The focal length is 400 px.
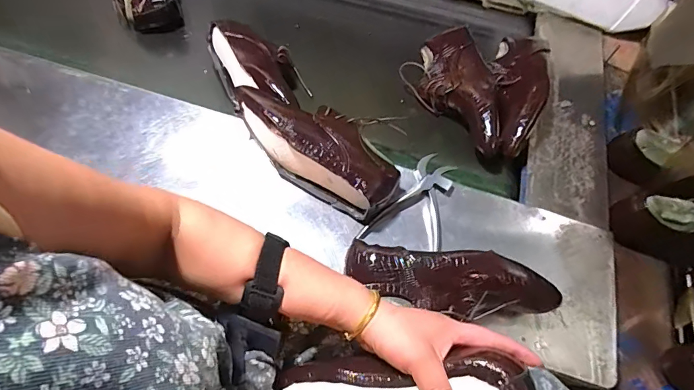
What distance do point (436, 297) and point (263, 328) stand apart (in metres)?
0.205

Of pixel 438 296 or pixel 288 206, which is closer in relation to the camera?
pixel 438 296

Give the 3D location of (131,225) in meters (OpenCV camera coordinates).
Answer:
(-0.156, 0.022, 0.285)

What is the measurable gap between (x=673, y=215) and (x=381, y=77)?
23.36 inches

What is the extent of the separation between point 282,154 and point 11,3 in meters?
0.918

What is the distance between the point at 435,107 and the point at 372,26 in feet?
0.854

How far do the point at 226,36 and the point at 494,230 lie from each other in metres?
0.539

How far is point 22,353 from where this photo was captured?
0.513 feet

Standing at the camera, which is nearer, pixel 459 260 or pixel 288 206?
pixel 459 260

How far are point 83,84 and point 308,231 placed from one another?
434 millimetres

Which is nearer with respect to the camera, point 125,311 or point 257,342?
point 125,311

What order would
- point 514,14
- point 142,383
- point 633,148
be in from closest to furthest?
point 142,383
point 633,148
point 514,14

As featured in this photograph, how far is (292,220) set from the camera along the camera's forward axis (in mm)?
583

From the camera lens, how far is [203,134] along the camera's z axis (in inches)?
24.52

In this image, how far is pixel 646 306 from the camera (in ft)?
2.084

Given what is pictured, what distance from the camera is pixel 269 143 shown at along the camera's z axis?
573mm

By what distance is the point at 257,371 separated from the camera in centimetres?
37.4

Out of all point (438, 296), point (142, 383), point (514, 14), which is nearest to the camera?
point (142, 383)

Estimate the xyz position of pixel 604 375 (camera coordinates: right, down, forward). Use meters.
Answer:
(0.318, 0.224, 0.508)

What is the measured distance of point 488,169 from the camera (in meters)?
0.666

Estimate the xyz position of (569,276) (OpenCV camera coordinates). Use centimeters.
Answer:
(31.1, 11.4, 57.7)

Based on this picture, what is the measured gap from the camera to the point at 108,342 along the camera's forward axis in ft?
0.637

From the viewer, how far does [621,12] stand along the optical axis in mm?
806
